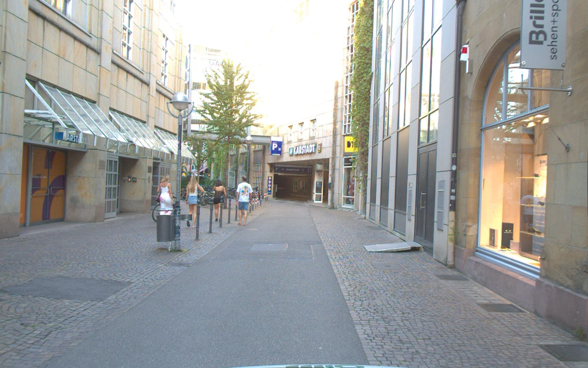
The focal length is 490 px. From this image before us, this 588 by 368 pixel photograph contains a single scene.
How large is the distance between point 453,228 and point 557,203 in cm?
362

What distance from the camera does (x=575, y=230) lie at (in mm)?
5474

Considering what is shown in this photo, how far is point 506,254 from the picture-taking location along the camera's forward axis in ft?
25.6

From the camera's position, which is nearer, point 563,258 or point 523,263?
point 563,258

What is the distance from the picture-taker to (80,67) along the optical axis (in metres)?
15.2

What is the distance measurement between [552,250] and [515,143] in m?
3.74

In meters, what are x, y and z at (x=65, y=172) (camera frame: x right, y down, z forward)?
(-7.80, -0.28, 16.52)

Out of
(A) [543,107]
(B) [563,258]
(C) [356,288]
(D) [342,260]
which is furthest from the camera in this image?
(D) [342,260]

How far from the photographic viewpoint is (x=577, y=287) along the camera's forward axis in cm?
539

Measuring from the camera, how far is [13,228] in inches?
467

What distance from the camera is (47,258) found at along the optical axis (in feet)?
31.1

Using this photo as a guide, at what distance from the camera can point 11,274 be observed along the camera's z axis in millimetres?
7823

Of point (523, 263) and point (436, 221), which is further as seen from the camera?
point (436, 221)

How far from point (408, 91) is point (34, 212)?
11638 mm

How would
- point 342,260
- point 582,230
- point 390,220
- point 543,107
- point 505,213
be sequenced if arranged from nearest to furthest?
point 582,230
point 543,107
point 505,213
point 342,260
point 390,220

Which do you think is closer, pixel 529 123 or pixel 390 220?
pixel 529 123

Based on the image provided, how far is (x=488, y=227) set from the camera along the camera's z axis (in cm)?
896

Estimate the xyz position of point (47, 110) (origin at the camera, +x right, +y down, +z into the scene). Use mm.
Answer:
(-6982, -1861, 13721)

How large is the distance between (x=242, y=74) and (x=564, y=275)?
25585 mm

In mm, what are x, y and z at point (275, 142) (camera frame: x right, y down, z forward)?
(-2008, -3098, 41991)

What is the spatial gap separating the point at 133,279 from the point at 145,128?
45.7ft

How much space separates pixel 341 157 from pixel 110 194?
657 inches

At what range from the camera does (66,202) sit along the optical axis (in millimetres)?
16679
